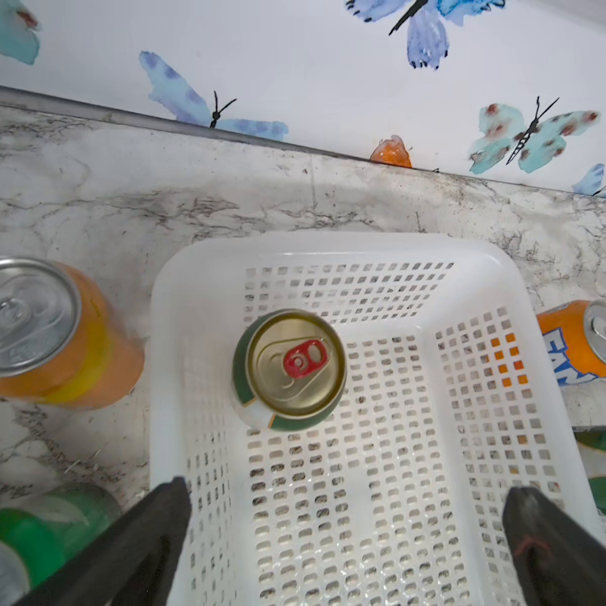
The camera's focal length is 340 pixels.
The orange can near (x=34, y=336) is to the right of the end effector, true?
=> No.
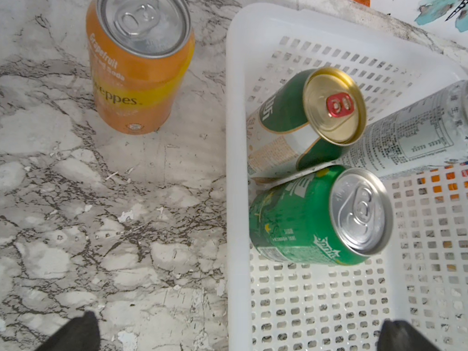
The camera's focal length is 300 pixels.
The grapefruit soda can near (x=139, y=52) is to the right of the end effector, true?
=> No.
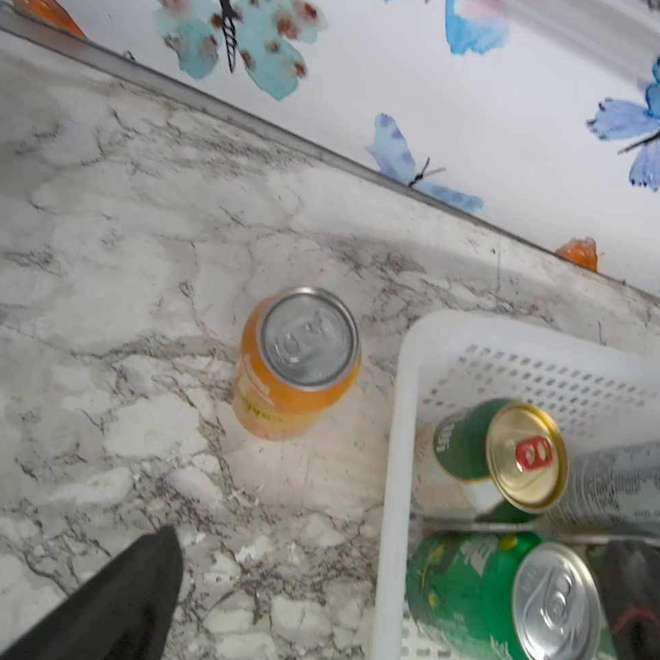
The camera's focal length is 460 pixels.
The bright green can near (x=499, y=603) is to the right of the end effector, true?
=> Yes.
